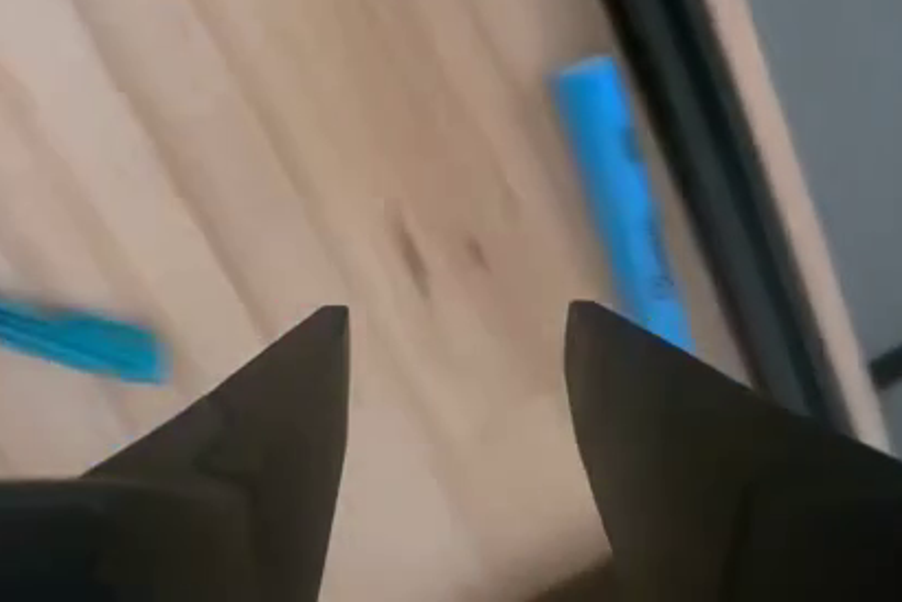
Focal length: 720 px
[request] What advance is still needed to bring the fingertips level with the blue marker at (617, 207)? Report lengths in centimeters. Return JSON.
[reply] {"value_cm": 10.5}
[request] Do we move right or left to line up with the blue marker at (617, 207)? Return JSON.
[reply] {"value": "right"}
